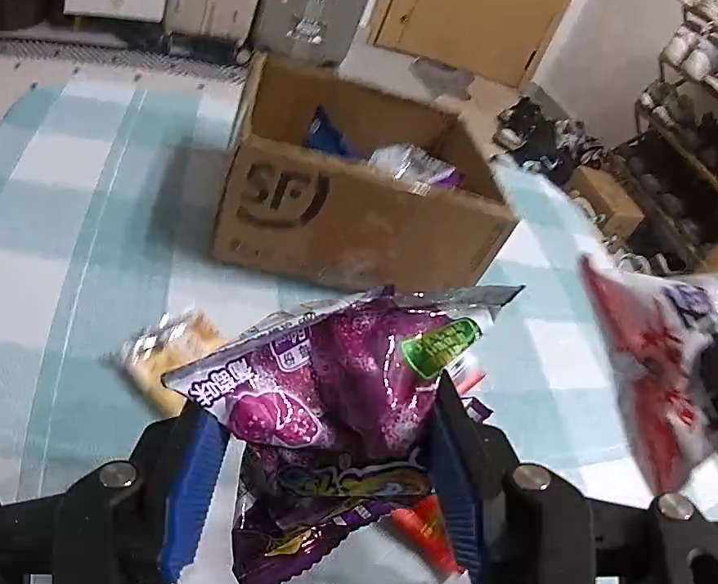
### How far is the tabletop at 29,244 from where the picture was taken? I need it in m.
Roughly 0.350 meters.

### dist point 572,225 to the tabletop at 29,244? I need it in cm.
Roughly 70.9 centimeters.

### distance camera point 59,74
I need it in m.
Roughly 1.424 meters.

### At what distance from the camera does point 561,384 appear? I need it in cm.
Roughly 48.0 centimeters.

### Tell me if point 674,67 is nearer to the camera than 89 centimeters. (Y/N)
N.

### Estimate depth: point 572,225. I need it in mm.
Roughly 720 millimeters.

